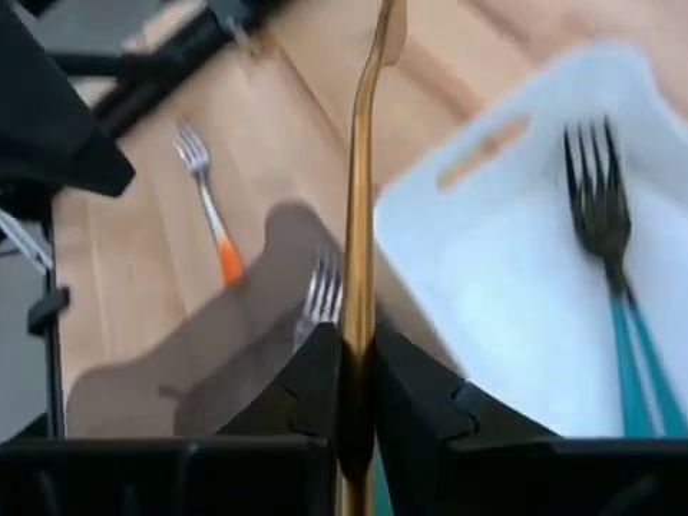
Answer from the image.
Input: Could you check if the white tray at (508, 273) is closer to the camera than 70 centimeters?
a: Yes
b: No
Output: a
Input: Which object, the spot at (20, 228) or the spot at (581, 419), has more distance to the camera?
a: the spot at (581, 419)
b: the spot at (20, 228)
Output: b
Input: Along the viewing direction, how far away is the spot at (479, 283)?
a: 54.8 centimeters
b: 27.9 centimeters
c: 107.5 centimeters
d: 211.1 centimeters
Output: b
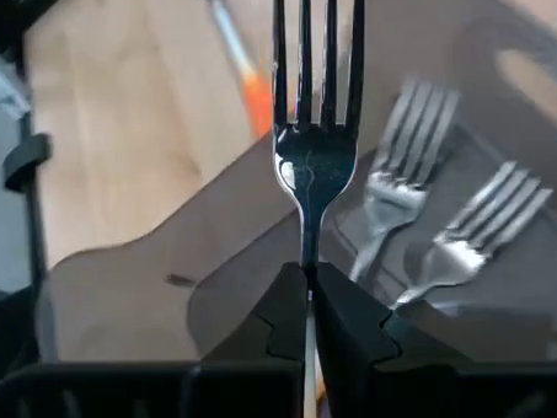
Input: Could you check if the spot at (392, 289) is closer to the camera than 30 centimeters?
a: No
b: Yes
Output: b
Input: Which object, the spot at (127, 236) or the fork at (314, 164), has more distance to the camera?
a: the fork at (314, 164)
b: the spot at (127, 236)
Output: b
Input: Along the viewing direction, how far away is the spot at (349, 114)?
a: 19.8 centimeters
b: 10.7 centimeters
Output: b
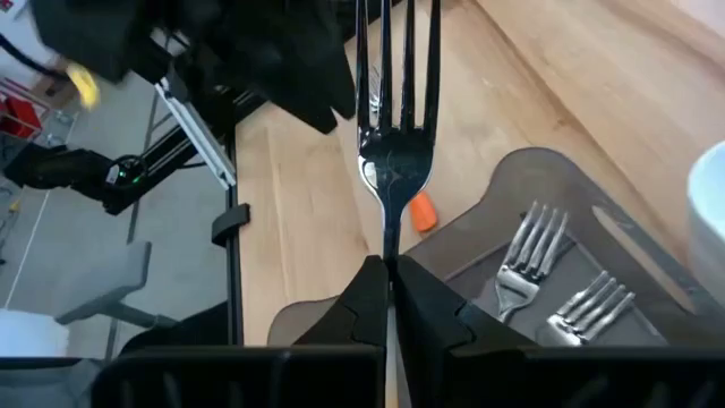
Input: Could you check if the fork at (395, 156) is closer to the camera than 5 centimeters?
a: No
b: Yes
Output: a
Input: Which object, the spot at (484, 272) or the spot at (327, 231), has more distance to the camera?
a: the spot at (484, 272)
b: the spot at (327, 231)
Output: b
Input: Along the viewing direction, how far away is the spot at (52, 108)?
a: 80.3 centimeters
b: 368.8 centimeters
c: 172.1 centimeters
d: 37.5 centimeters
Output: b
